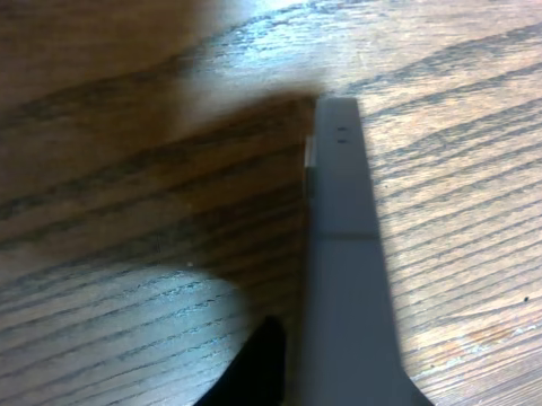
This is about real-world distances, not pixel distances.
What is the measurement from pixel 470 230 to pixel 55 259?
0.390ft

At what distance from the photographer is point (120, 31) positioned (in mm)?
66

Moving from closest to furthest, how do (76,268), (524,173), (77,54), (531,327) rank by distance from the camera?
(77,54) < (76,268) < (524,173) < (531,327)

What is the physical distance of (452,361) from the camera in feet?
0.52

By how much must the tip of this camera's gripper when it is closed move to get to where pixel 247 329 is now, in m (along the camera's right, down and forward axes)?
(-0.014, 0.004, 0.016)

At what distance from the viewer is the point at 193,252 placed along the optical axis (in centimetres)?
9.2

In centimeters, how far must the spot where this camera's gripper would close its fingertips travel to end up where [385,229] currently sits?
3.9

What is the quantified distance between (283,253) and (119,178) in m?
0.04

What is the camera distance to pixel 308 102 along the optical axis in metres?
0.08

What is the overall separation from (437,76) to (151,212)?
0.246ft

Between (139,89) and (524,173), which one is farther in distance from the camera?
(524,173)

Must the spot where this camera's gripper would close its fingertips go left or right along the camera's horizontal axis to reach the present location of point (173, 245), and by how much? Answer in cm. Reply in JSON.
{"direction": "left", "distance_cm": 3.0}

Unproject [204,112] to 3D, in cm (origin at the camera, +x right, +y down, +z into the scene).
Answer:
(-1.3, -1.9, 7.7)

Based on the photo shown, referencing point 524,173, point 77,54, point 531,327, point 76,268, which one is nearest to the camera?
point 77,54

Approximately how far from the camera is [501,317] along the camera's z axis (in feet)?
0.50

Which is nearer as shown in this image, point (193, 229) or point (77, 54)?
point (77, 54)

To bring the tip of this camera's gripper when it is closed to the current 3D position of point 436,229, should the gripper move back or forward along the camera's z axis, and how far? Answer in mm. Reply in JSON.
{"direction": "forward", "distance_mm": 18}

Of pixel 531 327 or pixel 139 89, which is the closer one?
pixel 139 89

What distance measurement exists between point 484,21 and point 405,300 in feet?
0.29

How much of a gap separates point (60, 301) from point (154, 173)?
0.130 feet

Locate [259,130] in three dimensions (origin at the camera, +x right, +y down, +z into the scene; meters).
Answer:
(-0.002, -0.016, 0.081)

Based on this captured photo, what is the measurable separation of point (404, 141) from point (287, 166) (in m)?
0.03

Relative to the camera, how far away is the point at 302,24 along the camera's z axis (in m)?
0.07

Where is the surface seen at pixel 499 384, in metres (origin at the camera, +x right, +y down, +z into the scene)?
(0.124, 0.099, 0.187)

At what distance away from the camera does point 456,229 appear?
11.6 centimetres

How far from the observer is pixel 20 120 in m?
0.07

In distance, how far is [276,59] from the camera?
2.95 inches
